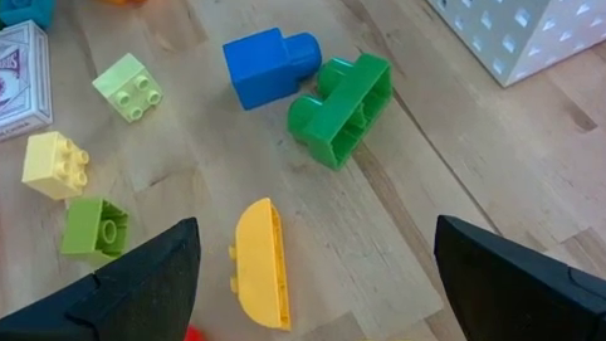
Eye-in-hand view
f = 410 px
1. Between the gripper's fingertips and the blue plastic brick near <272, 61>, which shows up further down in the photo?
The gripper's fingertips
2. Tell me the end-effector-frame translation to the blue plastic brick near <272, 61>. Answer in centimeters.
left by 2.2, up by 3.1, forward by 16.2
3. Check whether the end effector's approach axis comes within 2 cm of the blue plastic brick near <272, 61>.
No
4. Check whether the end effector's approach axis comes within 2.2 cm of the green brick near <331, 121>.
Yes
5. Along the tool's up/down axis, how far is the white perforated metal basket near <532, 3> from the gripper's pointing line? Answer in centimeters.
up by 6.3
